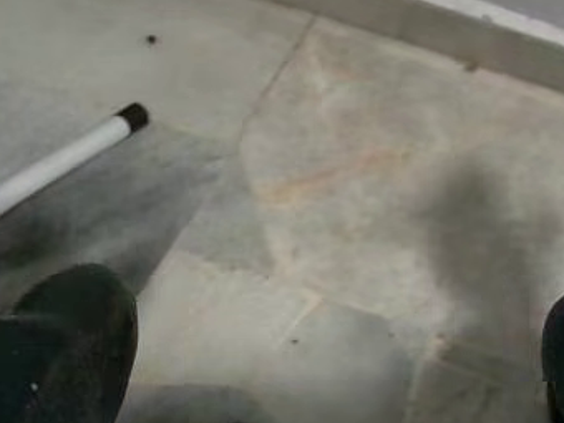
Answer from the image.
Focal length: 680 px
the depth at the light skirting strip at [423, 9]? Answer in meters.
approx. 0.669 m
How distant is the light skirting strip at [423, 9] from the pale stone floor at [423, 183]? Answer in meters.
approx. 0.172 m
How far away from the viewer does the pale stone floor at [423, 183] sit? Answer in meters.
approx. 0.699 m
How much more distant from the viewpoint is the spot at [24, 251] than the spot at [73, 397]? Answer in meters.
approx. 0.620 m
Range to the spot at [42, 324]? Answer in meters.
approx. 0.076 m
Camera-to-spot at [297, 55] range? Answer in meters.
approx. 0.732 m
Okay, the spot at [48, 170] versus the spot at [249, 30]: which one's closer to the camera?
the spot at [48, 170]
